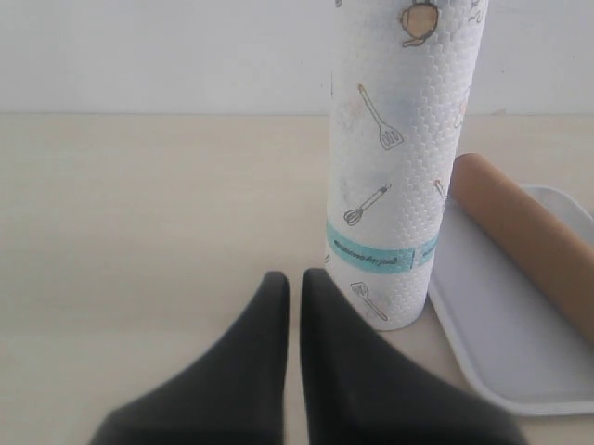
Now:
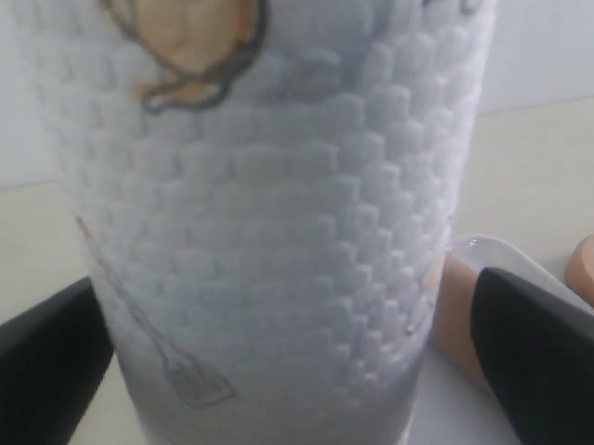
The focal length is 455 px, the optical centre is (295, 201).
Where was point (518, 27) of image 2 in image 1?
out of view
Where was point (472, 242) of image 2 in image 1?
[540, 190]
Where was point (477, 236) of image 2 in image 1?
[545, 188]
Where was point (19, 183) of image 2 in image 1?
[240, 113]
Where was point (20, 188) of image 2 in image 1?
[240, 116]
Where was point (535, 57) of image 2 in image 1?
out of view
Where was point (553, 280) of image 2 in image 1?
[590, 219]
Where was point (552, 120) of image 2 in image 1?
out of view
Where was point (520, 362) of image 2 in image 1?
on the gripper
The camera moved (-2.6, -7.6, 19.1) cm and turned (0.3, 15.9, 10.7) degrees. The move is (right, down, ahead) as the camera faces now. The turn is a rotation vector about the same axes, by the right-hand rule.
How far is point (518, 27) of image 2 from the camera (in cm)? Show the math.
In image 1: out of view, so can't triangulate
Estimated depth: about 53.6 cm
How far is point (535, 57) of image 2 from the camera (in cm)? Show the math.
In image 1: out of view, so can't triangulate
Estimated depth: about 57.0 cm
